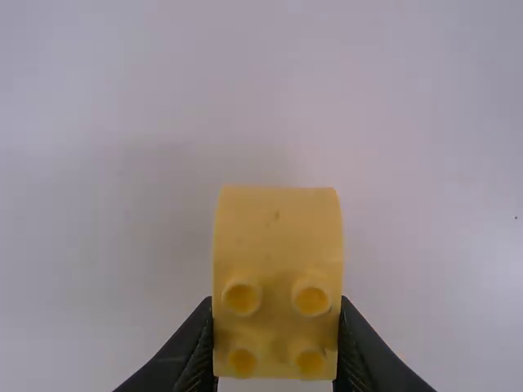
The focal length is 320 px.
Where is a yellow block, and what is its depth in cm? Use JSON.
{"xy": [278, 237], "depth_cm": 7.8}
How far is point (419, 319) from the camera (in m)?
0.149
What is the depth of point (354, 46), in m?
0.137
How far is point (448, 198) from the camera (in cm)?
14.5
